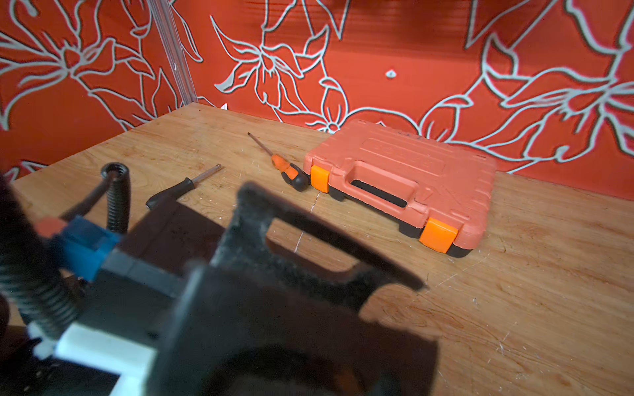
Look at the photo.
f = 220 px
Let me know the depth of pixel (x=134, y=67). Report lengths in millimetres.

Looks like 601 millimetres.

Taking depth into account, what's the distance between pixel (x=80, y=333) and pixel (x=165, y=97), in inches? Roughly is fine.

Roughly 32 inches.

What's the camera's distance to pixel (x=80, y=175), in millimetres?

The camera is 439 millimetres from pixel (x=80, y=175).

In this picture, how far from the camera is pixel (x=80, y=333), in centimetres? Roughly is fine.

It's 6 centimetres away.

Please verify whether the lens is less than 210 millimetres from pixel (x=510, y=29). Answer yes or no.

no

